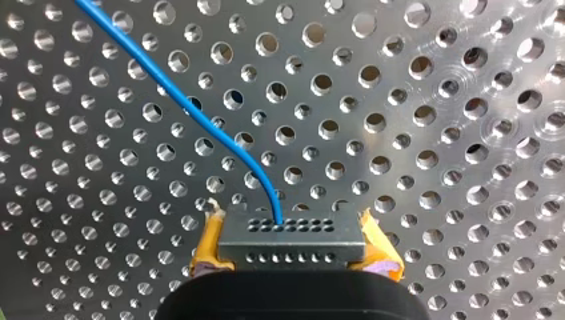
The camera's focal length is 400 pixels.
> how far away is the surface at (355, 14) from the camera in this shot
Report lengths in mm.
158 mm
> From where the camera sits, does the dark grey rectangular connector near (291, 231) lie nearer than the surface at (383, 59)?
yep
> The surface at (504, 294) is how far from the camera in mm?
200 mm
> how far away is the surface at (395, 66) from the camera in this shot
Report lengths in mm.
164 mm
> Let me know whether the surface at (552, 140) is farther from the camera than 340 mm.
nope
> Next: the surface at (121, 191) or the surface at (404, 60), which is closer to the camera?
the surface at (404, 60)
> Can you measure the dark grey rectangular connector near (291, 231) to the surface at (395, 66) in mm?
86 mm
